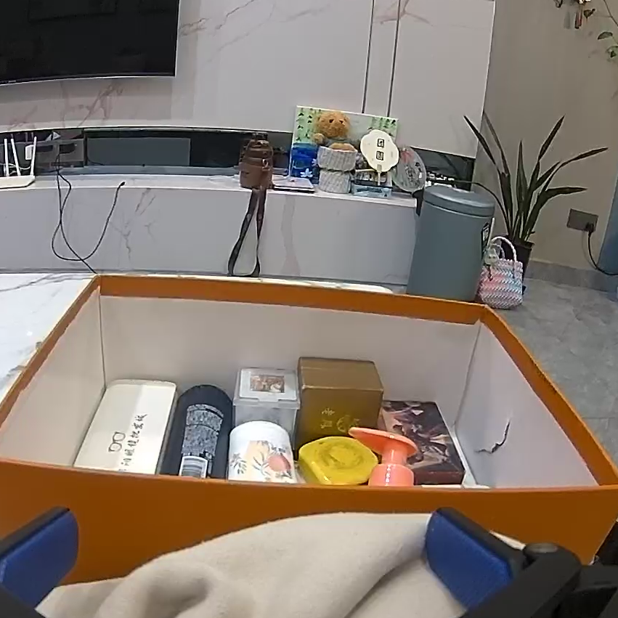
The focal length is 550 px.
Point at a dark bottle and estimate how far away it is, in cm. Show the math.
Position in the image: (200, 430)
Edges: (170, 427), (228, 435)
Size in the image = sqrt((228 - 170)^2 + (435 - 427)^2) = 59 px
True size: about 4.1 cm
Depth = focal length * true size / size in the image = 550 * 4.1 / 59 = 38.2 cm
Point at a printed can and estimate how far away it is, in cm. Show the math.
Position in the image: (260, 452)
Edges: (229, 450), (292, 452)
Size in the image = sqrt((292 - 229)^2 + (452 - 450)^2) = 63 px
True size: about 4.3 cm
Depth = focal length * true size / size in the image = 550 * 4.3 / 63 = 37.5 cm
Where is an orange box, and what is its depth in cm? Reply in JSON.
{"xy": [215, 507], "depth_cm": 20.5}
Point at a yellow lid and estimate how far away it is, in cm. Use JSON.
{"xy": [336, 462], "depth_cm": 36.9}
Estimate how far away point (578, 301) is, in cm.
204.9
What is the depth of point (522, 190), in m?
1.85
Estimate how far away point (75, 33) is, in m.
1.57
